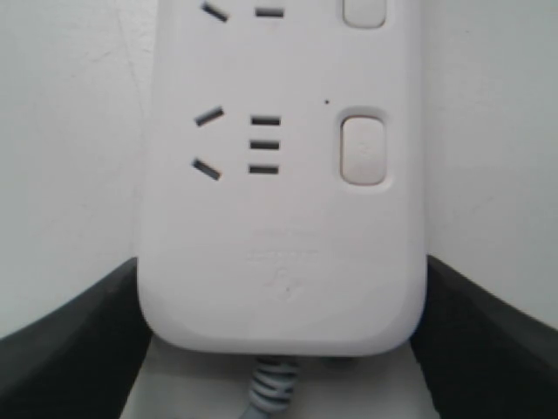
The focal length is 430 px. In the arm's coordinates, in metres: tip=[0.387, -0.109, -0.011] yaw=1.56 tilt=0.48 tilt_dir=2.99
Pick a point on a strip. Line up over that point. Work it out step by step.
Strip: at (279, 218)
Where the gripper would land: (283, 304)
Offset right in the picture ≈ -0.002 m
Offset up in the picture ≈ 0.022 m
Picture right, in the arm's axes = (cos(yaw), sin(yaw)) = (cos(1.56), sin(1.56)) = (0.011, 1.000)
Picture up, in the arm's axes = (-sin(yaw), cos(yaw)) = (-1.000, 0.011)
Move = offset right × picture right + offset up × picture up = -0.002 × (0.011, 1.000) + 0.022 × (-1.000, 0.011) = (-0.022, -0.002) m
Target = tip + move = (0.387, -0.109) + (-0.022, -0.002) = (0.365, -0.111) m
Distance to move = √((-0.022)² + (-0.002)²) = 0.022 m
Already lined up (within 0.02 m)? 0.022 ≥ 0.02, so no
